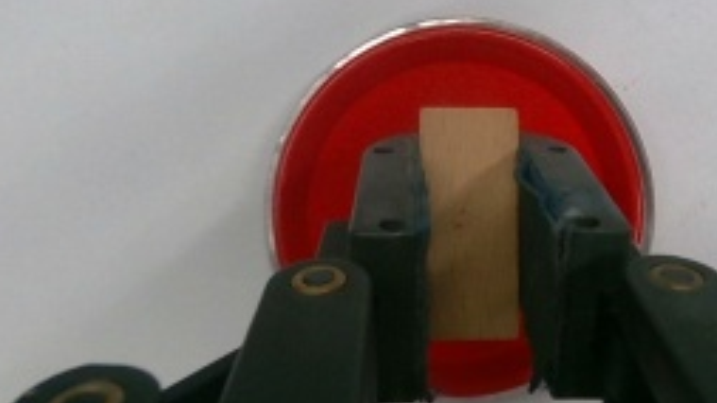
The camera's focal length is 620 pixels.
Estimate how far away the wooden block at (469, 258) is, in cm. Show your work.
Real span ≈ 3.8 cm
Edges: (469, 109), (469, 339)
Apparent span = 339 − 109 = 230 px
Depth = focal length × real span / apparent span = 620 × 3.8 / 230 = 10.2 cm
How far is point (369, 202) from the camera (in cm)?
8.7
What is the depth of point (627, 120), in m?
0.12
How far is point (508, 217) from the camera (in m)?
0.10
